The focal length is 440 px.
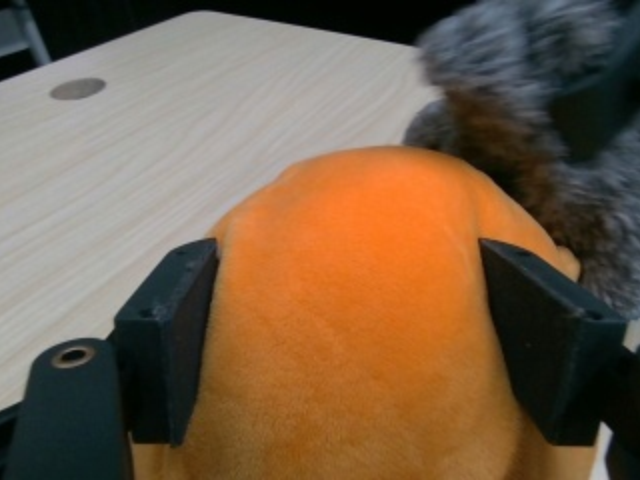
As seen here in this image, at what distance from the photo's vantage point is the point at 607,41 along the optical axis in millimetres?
104

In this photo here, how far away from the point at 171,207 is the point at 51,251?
7.0 centimetres

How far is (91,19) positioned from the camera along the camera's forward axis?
68.54 inches

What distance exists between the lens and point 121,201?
27.1cm

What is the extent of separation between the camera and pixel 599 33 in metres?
0.103

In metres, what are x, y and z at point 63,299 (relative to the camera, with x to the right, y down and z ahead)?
(-0.129, 0.030, 0.214)

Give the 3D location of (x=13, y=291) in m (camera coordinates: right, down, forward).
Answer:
(-0.158, 0.026, 0.218)

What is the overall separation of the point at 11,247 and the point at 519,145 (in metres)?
0.263

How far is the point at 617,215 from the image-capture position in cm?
13.9

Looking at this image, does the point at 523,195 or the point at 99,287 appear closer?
the point at 523,195

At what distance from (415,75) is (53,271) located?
0.340 meters

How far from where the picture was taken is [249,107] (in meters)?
0.363

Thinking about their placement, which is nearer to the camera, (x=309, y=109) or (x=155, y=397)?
(x=155, y=397)

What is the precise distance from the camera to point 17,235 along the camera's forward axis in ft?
0.817

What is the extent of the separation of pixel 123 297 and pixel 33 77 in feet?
1.115

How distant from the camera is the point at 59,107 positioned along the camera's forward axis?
37.1cm

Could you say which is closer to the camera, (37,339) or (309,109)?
(37,339)

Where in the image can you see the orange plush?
(355, 291)
